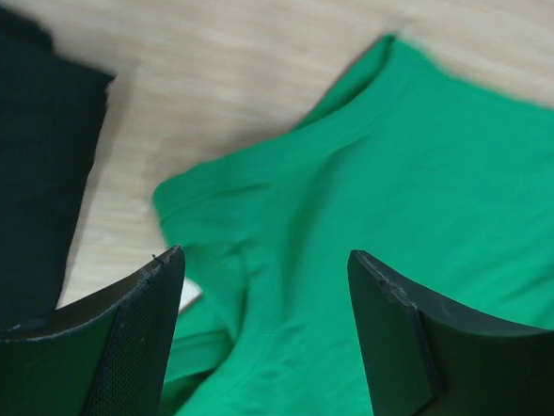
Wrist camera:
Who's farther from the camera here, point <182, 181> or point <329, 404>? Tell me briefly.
Looks like point <329, 404>.
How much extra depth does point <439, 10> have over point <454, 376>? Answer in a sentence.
That's about 0.192 metres.
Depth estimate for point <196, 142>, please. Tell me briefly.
0.237 metres from the camera.
